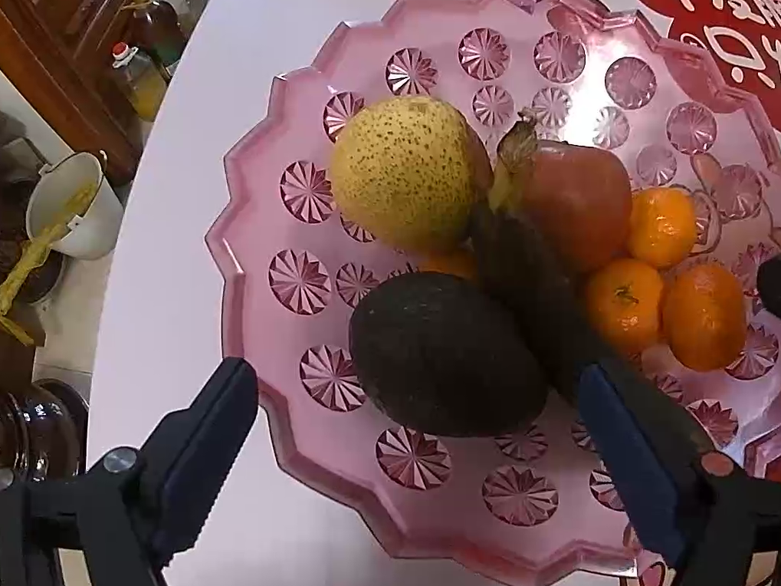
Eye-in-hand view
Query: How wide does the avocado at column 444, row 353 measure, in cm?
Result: Somewhere near 5.6cm.
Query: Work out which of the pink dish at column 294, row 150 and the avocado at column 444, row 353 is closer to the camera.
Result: Should be the avocado.
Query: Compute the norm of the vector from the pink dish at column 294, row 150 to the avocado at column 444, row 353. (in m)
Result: They're about 0.119m apart.
